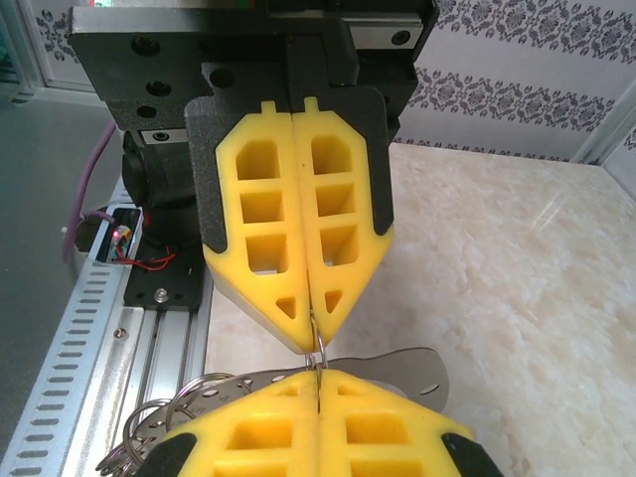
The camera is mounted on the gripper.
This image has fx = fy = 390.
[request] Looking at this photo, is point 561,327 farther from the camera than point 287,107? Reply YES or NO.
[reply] YES
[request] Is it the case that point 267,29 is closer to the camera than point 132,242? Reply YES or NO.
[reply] YES
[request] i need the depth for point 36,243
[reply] 39.4 cm
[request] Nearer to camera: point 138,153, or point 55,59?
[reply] point 138,153
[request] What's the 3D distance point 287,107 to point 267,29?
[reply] 2.1 cm
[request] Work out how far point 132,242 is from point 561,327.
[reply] 49.6 cm
